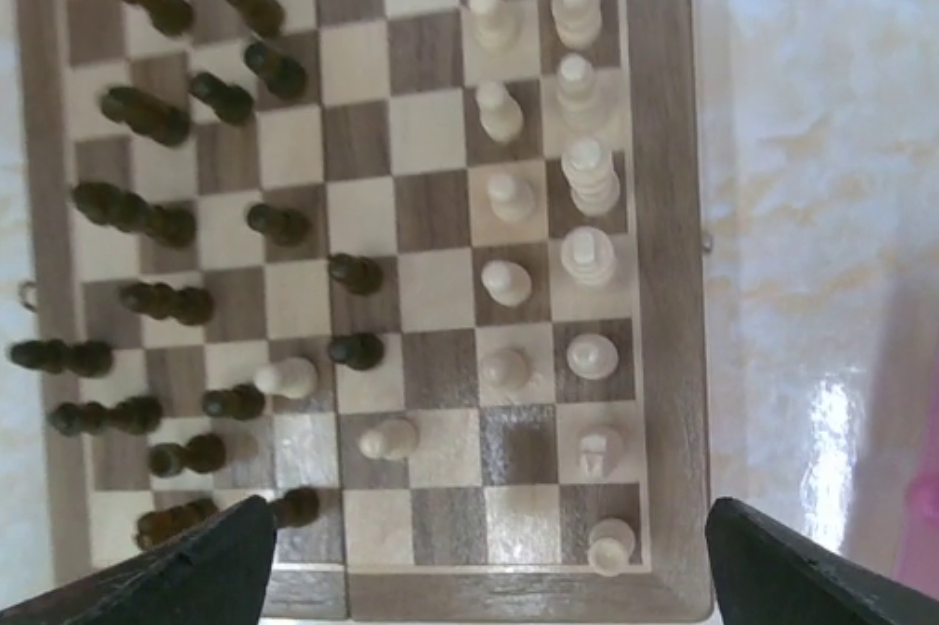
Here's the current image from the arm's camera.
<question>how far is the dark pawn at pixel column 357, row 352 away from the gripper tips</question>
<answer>137mm</answer>
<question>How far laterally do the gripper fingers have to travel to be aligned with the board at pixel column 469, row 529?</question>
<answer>Left 12mm</answer>
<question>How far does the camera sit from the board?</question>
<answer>285mm</answer>
